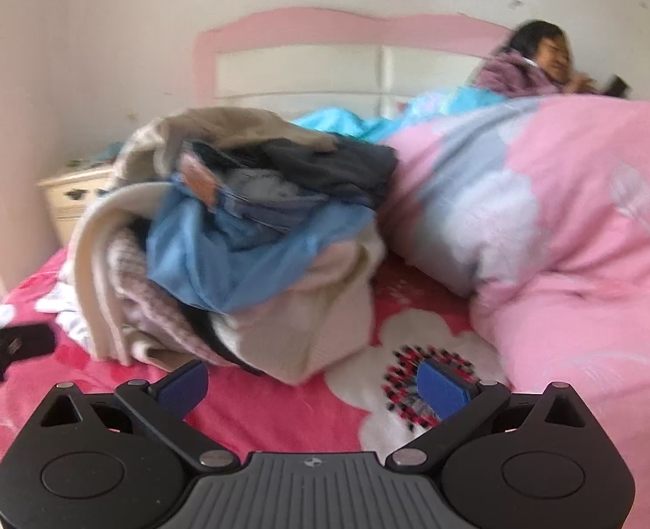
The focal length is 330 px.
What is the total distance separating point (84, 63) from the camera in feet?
3.60

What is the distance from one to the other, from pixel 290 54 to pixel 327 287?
103.4 cm

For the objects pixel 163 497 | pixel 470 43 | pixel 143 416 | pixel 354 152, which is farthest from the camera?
pixel 470 43

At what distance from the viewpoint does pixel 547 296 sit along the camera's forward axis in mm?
252

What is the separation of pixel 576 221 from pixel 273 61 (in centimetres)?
113.7

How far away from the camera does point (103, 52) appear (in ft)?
3.51

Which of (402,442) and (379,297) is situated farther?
(379,297)

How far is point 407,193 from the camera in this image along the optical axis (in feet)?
1.28

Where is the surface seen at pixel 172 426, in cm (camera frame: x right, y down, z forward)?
(-3.6, 3.8, 6.6)

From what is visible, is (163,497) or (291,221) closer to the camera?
(163,497)

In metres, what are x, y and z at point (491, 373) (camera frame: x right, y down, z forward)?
(0.176, 0.112, 0.304)

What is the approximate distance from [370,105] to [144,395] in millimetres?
1185

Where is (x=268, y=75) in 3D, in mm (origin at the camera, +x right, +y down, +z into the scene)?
(-199, -697, 1061)

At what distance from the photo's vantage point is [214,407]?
0.912ft

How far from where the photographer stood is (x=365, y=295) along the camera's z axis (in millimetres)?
375

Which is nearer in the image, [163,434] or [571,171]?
[163,434]

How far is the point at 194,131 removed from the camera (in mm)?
286

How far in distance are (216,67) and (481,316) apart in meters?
1.23

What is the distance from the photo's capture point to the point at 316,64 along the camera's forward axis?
1023 mm

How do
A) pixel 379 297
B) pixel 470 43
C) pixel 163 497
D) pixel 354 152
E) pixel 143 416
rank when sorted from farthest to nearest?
pixel 470 43 > pixel 379 297 > pixel 354 152 > pixel 143 416 > pixel 163 497

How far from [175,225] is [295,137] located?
0.15m

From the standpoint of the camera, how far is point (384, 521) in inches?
1.58

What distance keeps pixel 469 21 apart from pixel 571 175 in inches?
42.14
